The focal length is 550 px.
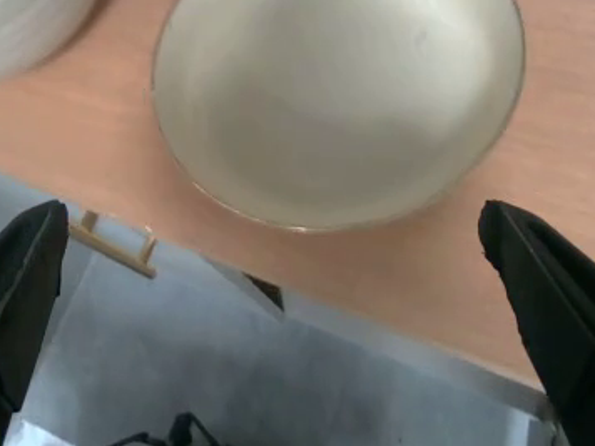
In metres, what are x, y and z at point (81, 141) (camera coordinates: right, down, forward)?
(-0.104, -0.039, 0.256)

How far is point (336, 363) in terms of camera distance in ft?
3.76

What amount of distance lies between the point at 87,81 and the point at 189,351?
102.4 cm

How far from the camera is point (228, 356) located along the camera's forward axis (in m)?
1.19

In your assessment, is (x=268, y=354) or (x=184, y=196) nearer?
(x=184, y=196)

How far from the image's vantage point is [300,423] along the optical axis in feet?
3.76

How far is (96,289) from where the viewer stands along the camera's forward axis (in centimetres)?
127.9

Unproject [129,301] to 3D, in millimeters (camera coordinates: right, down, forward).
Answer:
(-392, 185, 1258)

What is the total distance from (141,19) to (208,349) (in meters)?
1.02

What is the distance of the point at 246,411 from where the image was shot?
1.17 metres

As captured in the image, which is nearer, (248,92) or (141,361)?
(248,92)

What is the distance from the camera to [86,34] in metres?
0.27

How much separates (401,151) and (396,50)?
4.4 centimetres

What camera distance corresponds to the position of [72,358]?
4.168 feet

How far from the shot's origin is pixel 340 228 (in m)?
0.21

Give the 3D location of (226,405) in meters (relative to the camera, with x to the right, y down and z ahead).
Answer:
(-0.154, 0.396, 1.182)

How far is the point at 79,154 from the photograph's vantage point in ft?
0.84

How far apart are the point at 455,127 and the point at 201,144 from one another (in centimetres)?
10.7

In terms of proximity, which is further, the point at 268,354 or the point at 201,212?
the point at 268,354

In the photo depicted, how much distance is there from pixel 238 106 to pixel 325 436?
1.01 meters

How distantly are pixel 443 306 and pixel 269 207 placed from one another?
7.7 centimetres
